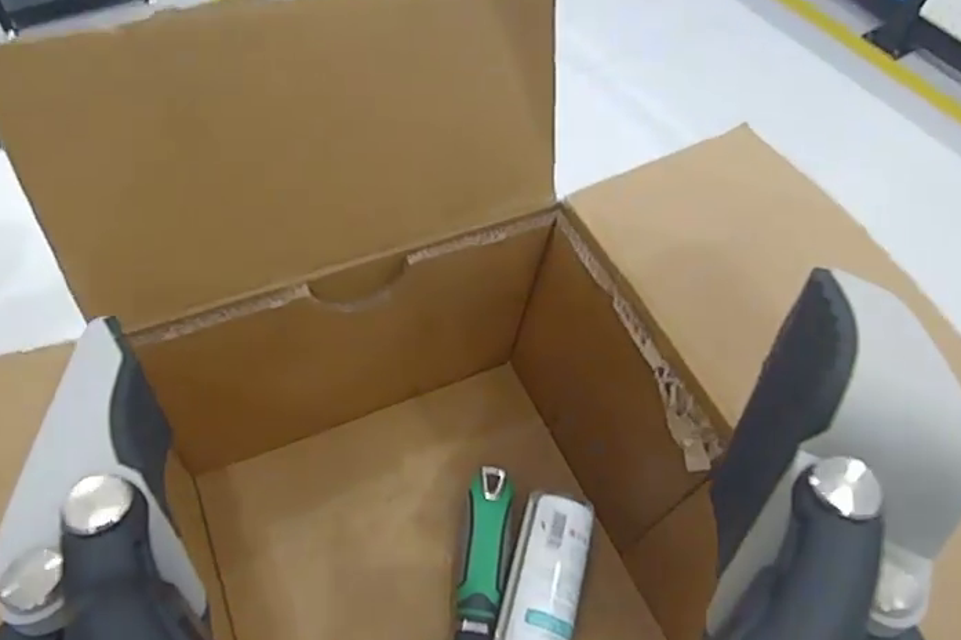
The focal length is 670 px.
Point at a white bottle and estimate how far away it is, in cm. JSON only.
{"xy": [535, 631], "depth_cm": 33.4}
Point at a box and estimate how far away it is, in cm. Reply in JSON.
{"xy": [338, 262], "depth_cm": 31.0}
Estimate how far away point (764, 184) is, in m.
0.360
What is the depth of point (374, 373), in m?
0.393
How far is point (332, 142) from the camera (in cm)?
28.8
